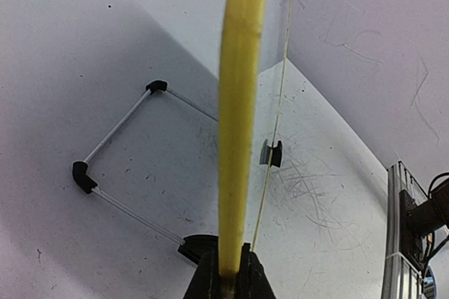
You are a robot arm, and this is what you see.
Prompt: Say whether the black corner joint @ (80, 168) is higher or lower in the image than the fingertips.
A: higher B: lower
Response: A

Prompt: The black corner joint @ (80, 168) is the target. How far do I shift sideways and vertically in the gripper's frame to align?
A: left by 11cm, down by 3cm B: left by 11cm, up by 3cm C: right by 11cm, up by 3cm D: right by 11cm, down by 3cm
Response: A

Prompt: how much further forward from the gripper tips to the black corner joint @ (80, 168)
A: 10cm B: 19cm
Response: A

